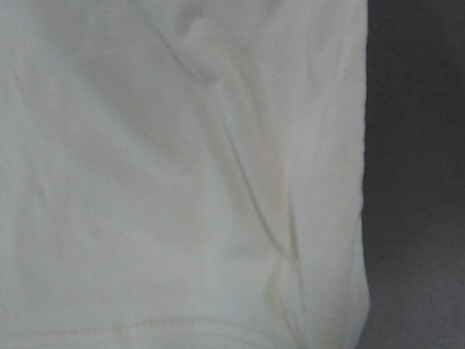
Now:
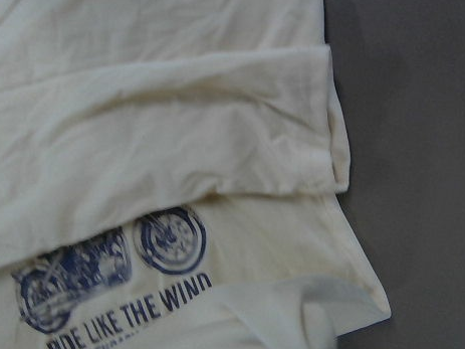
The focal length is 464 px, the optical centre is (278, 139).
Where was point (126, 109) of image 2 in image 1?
out of view
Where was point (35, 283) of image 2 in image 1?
out of view
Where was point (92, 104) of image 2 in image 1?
out of view
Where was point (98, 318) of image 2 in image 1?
out of view
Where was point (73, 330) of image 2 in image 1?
out of view
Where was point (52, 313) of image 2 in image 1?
out of view
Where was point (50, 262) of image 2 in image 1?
out of view
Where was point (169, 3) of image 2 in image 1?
out of view
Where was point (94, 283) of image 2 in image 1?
out of view
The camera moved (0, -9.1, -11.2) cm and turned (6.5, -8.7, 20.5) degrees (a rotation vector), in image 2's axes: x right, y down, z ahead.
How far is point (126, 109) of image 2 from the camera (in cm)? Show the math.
Match in image 1: out of view, so can't triangulate
Depth by eye ≈ 31.6 cm
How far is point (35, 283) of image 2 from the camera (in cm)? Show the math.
Match in image 1: out of view, so can't triangulate
Depth by eye ≈ 35.0 cm
